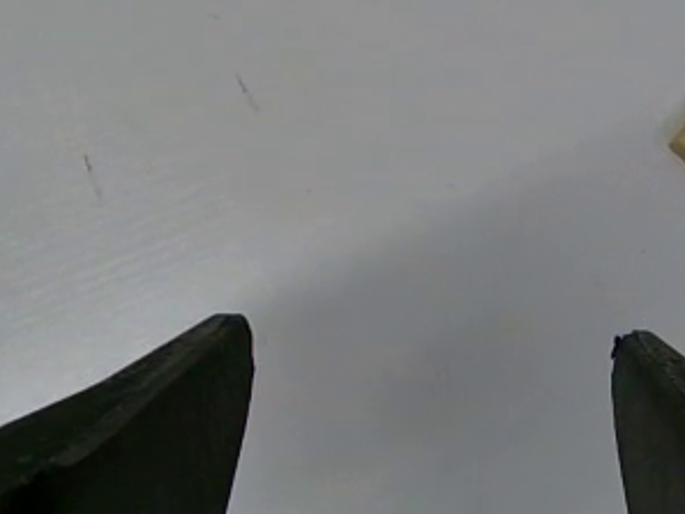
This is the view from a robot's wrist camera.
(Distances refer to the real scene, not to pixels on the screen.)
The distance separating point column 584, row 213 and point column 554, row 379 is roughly seven centimetres.
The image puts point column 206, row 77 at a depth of thirty-six centimetres.
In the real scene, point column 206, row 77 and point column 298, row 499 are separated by sixteen centimetres, point to point.
